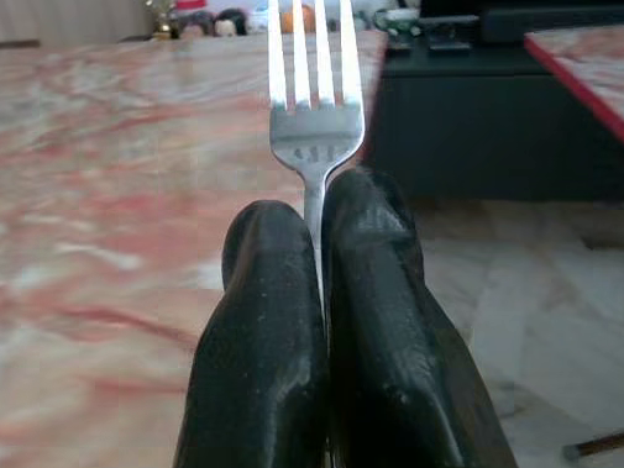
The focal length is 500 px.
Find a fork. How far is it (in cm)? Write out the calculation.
Location: (314, 137)
Endpoints: (273, 152), (355, 150)
Apparent size = √((355 - 273)² + (152 - 150)²) = 82 px
Real size ≈ 2.0 cm
Distance = focal length · real size / apparent size = 500 · 2.0 / 82 = 12.2 cm
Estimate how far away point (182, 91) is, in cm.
62.3
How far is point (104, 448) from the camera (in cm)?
19.9
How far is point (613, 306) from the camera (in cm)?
111.0
